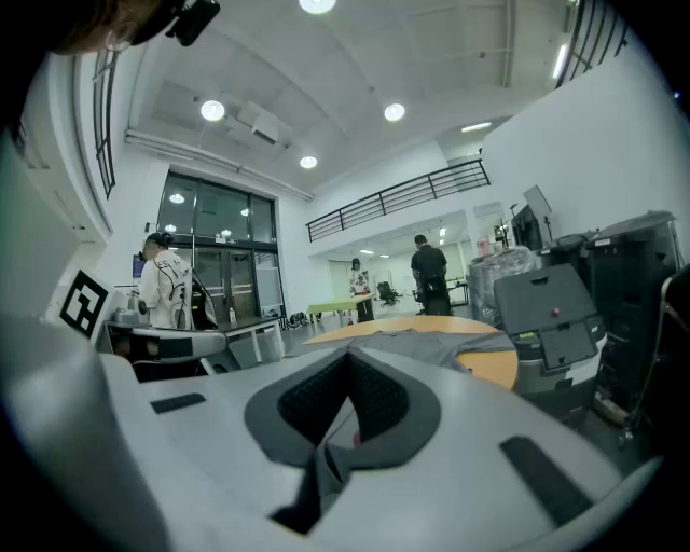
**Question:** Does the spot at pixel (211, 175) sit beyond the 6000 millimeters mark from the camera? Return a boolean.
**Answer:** False

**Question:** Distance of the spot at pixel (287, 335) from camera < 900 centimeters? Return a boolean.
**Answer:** True

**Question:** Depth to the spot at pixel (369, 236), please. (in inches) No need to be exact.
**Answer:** Maybe 191 inches.

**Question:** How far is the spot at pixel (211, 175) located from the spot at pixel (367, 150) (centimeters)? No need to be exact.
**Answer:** About 479 centimeters.

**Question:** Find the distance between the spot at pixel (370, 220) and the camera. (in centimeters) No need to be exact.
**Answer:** It's roughly 482 centimeters from the lens.

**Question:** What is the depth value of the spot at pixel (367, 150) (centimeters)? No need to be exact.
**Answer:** Maybe 469 centimeters.

